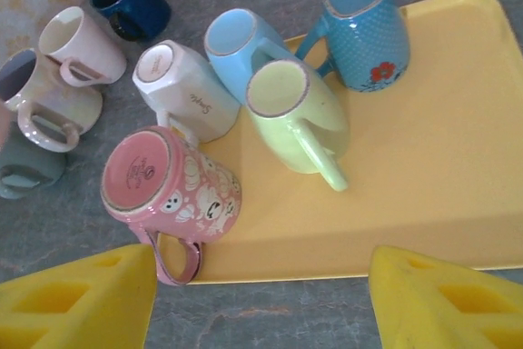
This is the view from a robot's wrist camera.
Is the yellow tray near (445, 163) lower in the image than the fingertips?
no
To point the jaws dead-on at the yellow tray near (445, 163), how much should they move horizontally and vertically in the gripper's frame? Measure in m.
0.162 meters right, 0.092 meters down
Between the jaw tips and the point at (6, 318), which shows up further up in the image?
the jaw tips
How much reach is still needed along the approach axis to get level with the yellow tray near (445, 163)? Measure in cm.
about 19.9 centimeters
